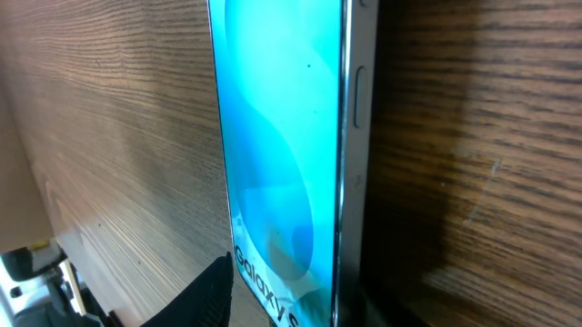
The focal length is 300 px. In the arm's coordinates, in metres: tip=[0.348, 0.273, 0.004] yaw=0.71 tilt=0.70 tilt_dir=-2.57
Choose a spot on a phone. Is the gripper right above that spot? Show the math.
Phone: at (294, 45)
Going straight down, the gripper lands at: (287, 270)
Error right in the image: about 0.005 m
Error up in the image: about 0.067 m
Image right, in the arm's axes = (cos(yaw), sin(yaw)) = (cos(0.71), sin(0.71)) = (0.758, 0.652)
Image up, in the arm's axes = (-sin(yaw), cos(yaw)) = (-0.652, 0.758)
Move = error right * image right + error up * image up = 0.005 * (0.758, 0.652) + 0.067 * (-0.652, 0.758) = (-0.040, 0.054) m
New position = tip + move = (0.348, 0.273) + (-0.040, 0.054) = (0.308, 0.327) m
Length of the move = sqrt((-0.040)^2 + 0.054^2) = 0.067 m
Lined up (within 0.02 m)? 0.067 >= 0.02, so no
